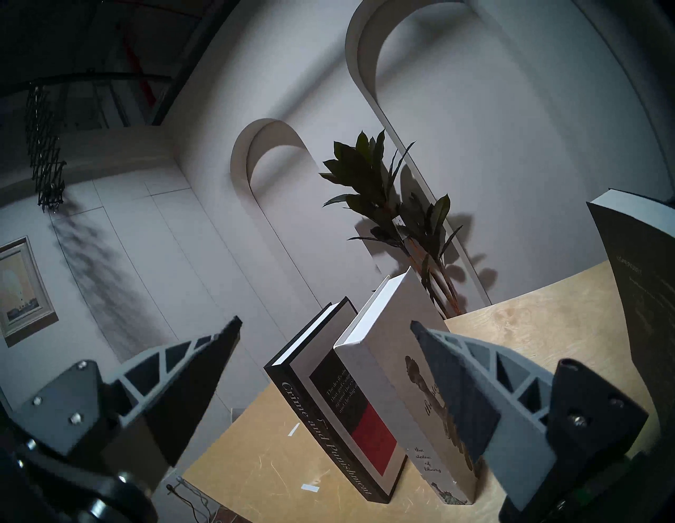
1. Estimate the distance that separates pixel (x=499, y=78) and pixel (x=488, y=132). Answer in m. A rough figure will do. Number only.
0.3
2. farther from camera: pixel (x=243, y=139) or pixel (x=394, y=275)?
pixel (x=243, y=139)
3. How far apart, point to point, are pixel (x=394, y=275) and pixel (x=181, y=52) in m? A rough figure will do. Number only.
2.5
4. Based on this photo, what's the distance between pixel (x=204, y=272) and pixel (x=452, y=59) in m? A rough figure will do. Number only.
2.3
